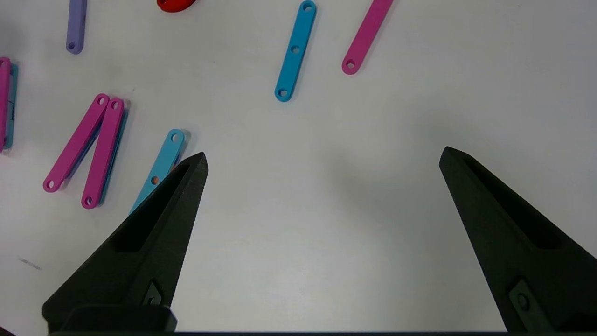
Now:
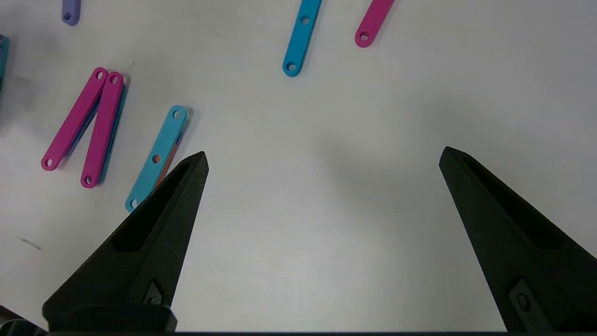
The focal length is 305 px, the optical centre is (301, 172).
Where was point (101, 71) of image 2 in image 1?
[103, 97]
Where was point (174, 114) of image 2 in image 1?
[172, 137]
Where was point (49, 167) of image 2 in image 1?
[51, 189]
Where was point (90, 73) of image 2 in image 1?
[92, 100]
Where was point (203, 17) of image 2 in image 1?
[200, 47]
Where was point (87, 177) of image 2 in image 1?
[88, 198]
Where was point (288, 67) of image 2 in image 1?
[280, 93]
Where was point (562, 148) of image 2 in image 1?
[534, 166]
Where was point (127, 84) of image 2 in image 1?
[127, 109]
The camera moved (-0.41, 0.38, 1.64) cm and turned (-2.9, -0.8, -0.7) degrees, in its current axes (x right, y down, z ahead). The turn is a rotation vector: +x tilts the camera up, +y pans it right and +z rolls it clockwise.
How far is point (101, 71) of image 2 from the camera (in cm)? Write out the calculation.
Match in image 1: (103, 97)
Lens distortion: small
With the camera's turn undone = (103, 97) rotated by (2.9, 0.8, 0.7) degrees = (107, 79)
Shift in y = 79 - 71 = 8 px, too small to triangulate
Depth by eye ≈ 33.3 cm
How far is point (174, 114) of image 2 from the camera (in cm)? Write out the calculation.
Match in image 1: (172, 137)
Lens distortion: small
With the camera's turn undone = (172, 137) rotated by (2.9, 0.8, 0.7) degrees = (177, 120)
Shift in y = 120 - 114 = 6 px, too small to triangulate
Depth by eye ≈ 31.3 cm
